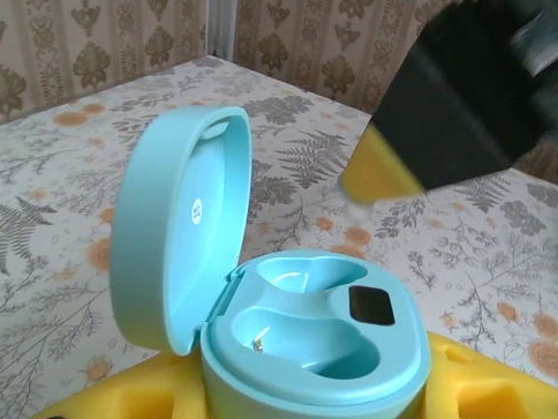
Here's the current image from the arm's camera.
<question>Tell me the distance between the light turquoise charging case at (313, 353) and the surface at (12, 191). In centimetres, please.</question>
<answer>approximately 48.2 centimetres</answer>
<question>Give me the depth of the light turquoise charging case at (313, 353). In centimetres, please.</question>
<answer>approximately 7.9 centimetres</answer>
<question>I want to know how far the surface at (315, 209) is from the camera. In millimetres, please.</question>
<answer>approximately 511 millimetres</answer>
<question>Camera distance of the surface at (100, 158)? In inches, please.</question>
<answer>approximately 21.1 inches</answer>
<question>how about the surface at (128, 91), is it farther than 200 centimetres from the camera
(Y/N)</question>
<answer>N</answer>
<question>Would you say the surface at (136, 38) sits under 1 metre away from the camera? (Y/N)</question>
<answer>Y</answer>
